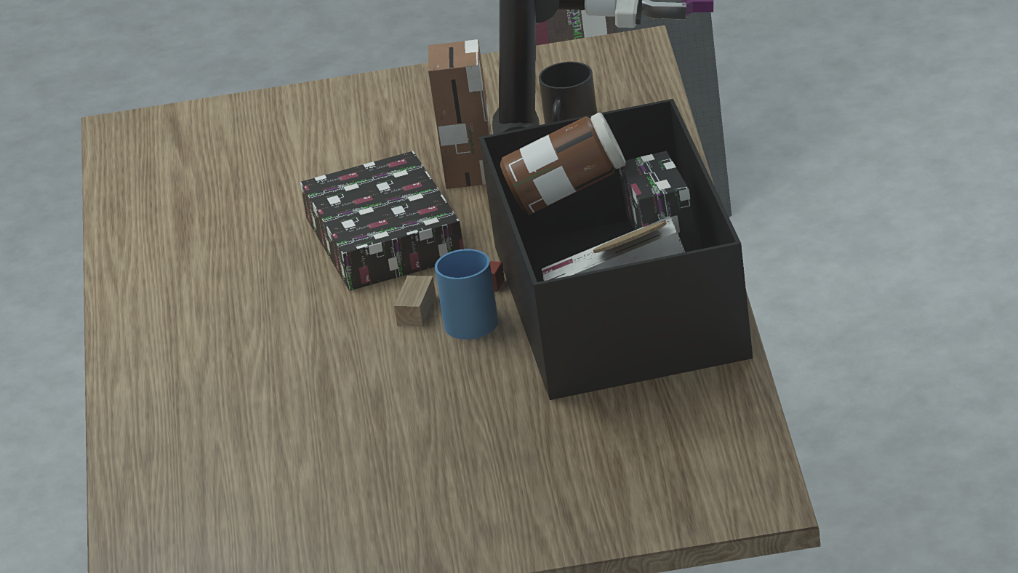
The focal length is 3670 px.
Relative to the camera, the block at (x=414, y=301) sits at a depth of 15.5 ft.
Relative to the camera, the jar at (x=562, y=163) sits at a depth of 15.3 ft.
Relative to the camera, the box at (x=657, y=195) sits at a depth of 15.2 ft.
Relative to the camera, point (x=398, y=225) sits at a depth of 15.9 ft.
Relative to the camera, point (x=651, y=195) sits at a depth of 15.2 ft.
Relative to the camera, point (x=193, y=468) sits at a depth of 14.8 ft.
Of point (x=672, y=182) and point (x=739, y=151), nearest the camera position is point (x=672, y=182).
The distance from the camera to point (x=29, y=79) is 23.4 ft.
